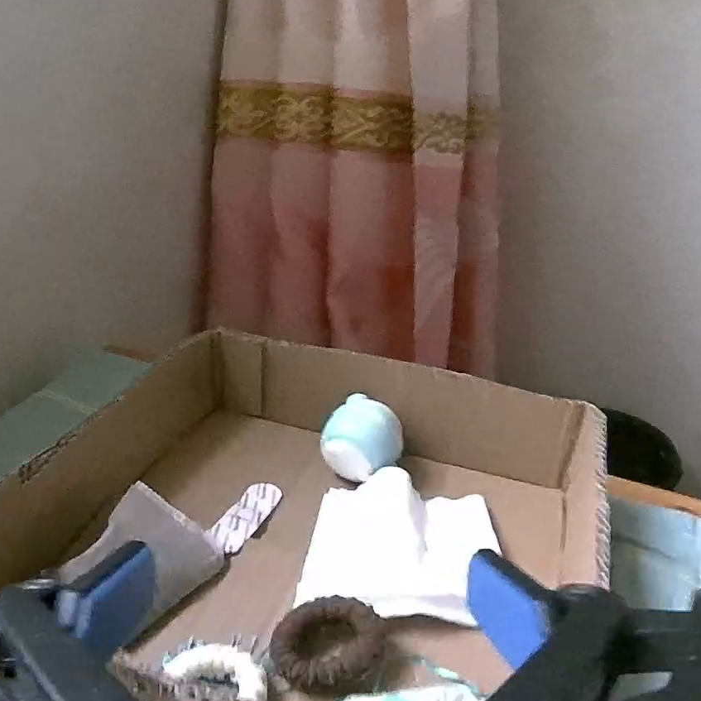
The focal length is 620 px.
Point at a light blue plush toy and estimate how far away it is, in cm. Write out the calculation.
Position in the image: (363, 433)
Endpoints: (333, 468), (391, 410)
Apparent size = sqrt((391 - 333)^2 + (468 - 410)^2) = 82 px
Actual size: about 4.7 cm
Distance = focal length * actual size / apparent size = 620 * 4.7 / 82 = 35.5 cm
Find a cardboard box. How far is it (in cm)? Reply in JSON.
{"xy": [230, 410], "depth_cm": 42.4}
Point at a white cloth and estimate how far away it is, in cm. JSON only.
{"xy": [400, 553], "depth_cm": 28.6}
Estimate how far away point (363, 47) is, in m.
0.57
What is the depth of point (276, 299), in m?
0.72
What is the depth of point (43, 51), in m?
0.39
